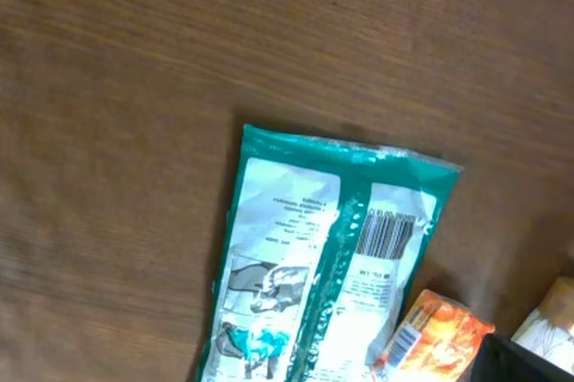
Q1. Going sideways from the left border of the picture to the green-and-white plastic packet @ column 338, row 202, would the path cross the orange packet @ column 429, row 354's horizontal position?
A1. no

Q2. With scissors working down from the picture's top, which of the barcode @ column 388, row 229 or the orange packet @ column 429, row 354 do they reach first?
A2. the barcode

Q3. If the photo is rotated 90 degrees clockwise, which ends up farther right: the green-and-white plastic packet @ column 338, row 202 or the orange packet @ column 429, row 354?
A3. the green-and-white plastic packet

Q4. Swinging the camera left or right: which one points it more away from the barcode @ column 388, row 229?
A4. left

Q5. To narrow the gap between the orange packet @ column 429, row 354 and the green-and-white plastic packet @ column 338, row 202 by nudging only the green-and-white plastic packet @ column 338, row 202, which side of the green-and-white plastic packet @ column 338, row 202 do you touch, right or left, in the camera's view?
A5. left

